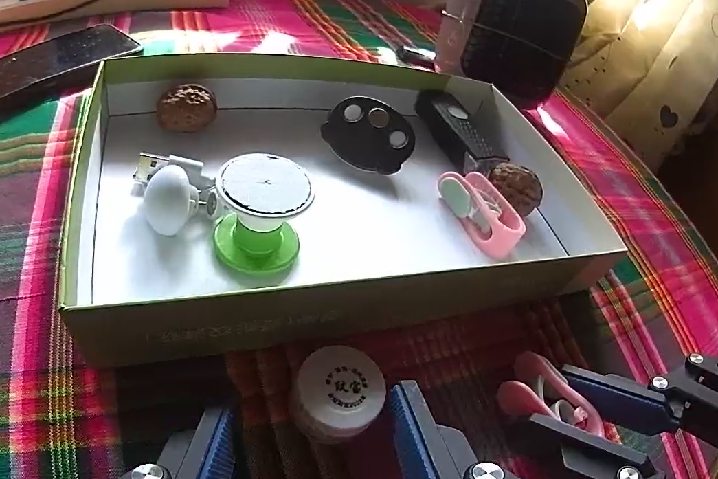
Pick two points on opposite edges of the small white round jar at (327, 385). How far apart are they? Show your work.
Physical size ≈ 2.7 cm
Edges: (303, 361), (368, 426)
Size in pixels = √((368 - 303)² + (426 - 361)²) = 92 px
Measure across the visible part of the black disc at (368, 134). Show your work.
Physical size ≈ 4.7 cm
Edges: (329, 112), (409, 158)
Size in pixels = √((409 - 329)² + (158 - 112)²) = 92 px
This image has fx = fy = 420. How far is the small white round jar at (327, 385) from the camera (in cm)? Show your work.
Distance = focal length · physical size / size in pixels = 420 · 2.7 / 92 = 12.3 cm
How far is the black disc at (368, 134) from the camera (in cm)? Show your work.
Distance = focal length · physical size / size in pixels = 420 · 4.7 / 92 = 21.5 cm
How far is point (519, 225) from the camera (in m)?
0.19
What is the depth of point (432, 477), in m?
0.08
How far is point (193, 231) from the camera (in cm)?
16.1
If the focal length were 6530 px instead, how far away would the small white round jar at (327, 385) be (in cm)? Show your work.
Distance = focal length · physical size / size in pixels = 6530 · 2.7 / 92 = 191.6 cm
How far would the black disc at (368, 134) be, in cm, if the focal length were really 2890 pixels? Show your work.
Distance = focal length · physical size / size in pixels = 2890 · 4.7 / 92 = 147.6 cm
